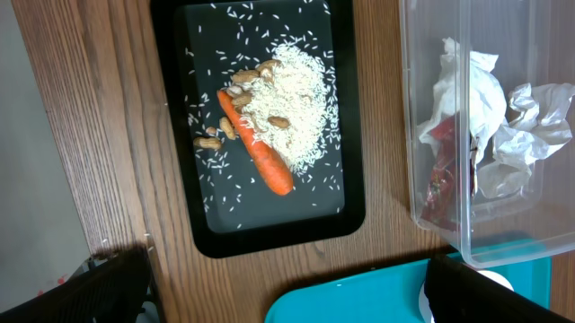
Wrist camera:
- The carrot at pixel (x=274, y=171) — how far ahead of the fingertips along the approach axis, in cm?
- About 20.4 cm
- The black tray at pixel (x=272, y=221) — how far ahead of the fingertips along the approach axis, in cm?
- About 20.9 cm
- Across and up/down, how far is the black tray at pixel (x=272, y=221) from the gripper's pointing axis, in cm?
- 1.9 cm left / 14.2 cm down
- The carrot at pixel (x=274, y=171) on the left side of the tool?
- Yes
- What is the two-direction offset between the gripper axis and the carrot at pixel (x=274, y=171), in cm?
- 1.5 cm left / 7.4 cm down
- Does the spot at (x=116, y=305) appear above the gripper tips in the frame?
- No
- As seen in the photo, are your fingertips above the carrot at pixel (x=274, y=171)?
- No
